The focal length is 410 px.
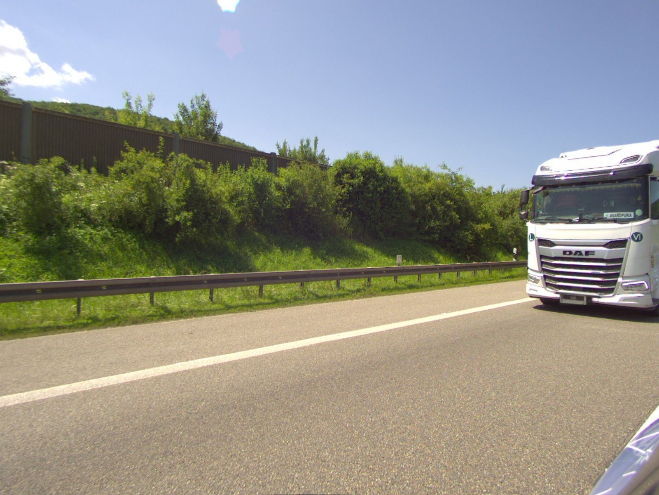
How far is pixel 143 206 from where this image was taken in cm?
1207

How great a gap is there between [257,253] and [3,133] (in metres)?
8.68

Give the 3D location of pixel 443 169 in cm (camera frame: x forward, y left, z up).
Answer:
(2357, -647, 429)

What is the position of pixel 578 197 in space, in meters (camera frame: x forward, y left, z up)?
(10.65, -6.31, 1.23)

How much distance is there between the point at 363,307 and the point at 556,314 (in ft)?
13.2

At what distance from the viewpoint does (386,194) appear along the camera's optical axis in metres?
19.7

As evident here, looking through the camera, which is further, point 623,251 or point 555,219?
point 555,219

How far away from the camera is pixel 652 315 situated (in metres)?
9.06

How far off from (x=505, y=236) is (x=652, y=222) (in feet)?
63.2

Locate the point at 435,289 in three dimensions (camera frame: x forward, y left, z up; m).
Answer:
(13.31, -3.39, -1.30)

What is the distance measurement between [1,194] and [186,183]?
4516mm

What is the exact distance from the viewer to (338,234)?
17829 millimetres

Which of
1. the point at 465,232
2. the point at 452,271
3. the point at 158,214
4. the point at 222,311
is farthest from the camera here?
the point at 465,232

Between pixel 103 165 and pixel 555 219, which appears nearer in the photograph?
pixel 555 219

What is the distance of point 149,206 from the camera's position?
39.3 feet

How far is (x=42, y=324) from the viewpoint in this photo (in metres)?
6.64

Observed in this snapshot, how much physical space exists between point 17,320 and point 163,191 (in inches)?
289

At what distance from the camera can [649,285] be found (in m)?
8.53

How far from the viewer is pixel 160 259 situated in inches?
453

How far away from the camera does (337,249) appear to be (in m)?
16.9

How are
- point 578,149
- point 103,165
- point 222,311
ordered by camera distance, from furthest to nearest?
point 103,165
point 578,149
point 222,311

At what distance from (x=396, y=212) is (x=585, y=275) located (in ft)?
38.3

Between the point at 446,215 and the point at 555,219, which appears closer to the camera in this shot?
the point at 555,219
